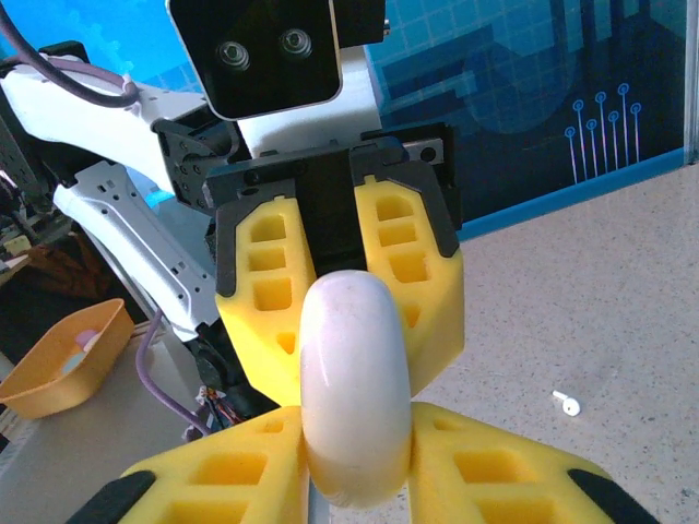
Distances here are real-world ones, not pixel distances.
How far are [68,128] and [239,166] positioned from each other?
0.912 ft

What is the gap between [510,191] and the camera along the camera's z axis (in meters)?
0.77

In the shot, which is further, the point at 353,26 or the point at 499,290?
the point at 499,290

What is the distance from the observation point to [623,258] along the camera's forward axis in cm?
54.7

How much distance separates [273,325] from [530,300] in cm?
50.0

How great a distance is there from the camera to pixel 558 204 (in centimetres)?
73.4

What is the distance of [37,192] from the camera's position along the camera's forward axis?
0.39 meters

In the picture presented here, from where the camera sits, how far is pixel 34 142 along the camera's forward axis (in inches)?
14.40

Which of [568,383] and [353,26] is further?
[568,383]

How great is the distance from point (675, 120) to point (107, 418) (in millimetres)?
1047

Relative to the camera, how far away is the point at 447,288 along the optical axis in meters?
0.11

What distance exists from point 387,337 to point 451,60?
0.69 metres

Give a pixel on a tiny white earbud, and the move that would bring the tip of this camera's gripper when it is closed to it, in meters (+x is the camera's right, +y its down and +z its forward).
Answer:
(567,403), offset (0.200, 0.093, 0.302)

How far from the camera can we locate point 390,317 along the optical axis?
80 millimetres

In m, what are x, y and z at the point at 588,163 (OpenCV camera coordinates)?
(0.421, -0.183, 0.753)

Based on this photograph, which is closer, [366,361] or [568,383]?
[366,361]

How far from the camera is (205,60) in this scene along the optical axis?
0.388 ft

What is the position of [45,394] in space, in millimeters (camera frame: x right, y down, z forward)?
(-482, 202, 666)
